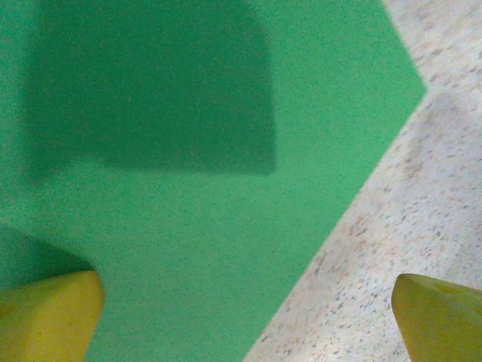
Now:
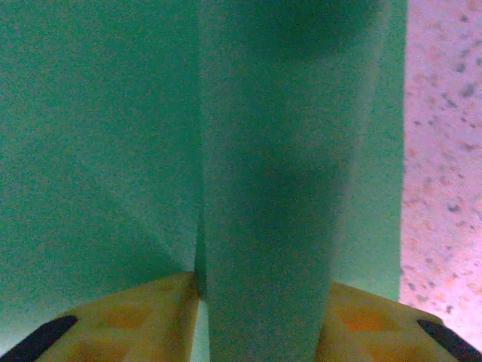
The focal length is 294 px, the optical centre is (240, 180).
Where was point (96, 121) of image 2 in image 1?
out of view
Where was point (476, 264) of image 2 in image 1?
out of view
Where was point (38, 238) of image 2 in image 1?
out of view
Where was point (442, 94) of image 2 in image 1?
[330, 310]
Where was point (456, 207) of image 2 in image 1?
[337, 351]
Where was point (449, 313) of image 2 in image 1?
out of view
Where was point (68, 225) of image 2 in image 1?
out of view
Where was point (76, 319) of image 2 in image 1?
on the gripper
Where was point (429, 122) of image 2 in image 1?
[325, 323]
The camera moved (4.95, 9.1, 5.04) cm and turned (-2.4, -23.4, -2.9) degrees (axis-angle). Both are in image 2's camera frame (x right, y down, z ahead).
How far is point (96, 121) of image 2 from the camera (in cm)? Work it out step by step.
Match in image 1: out of view, so can't triangulate
Depth ≈ 7.7 cm
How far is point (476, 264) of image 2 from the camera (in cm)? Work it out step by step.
Match in image 1: out of view, so can't triangulate
Depth ≈ 9.9 cm
